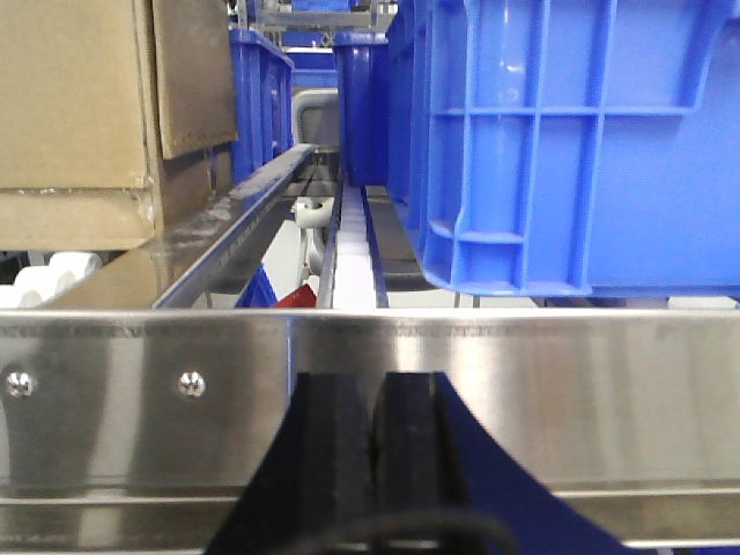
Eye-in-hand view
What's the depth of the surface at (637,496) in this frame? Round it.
0.22 metres
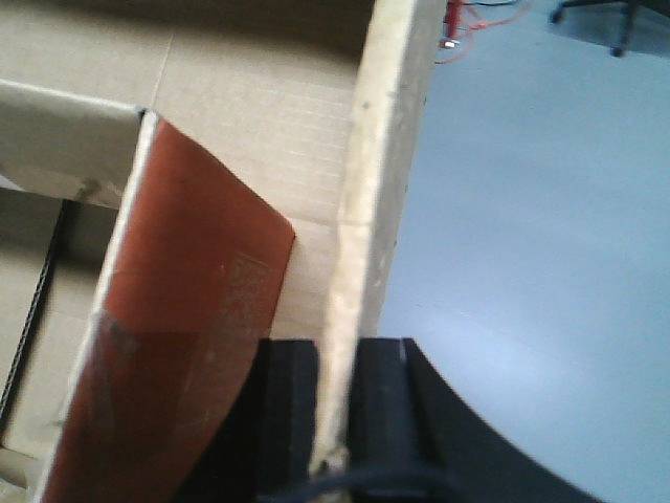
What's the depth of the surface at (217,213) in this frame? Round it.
0.19 metres
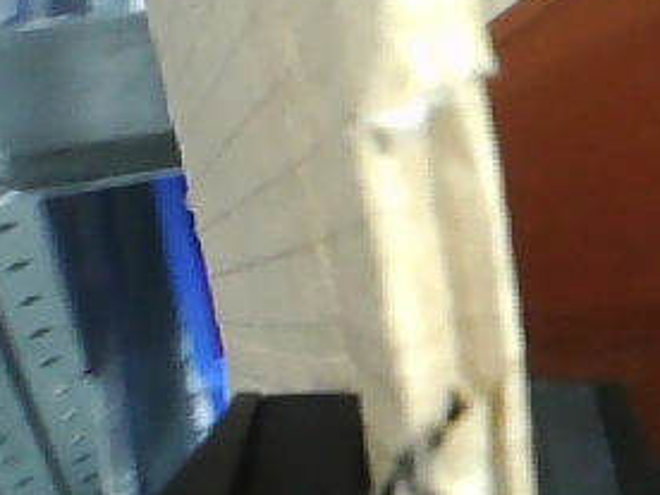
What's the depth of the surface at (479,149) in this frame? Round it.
0.08 metres
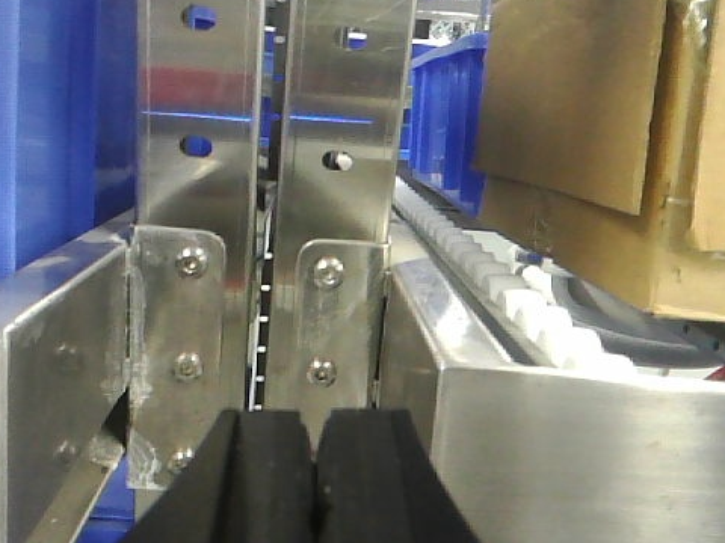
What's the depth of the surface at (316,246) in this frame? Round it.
0.30 metres
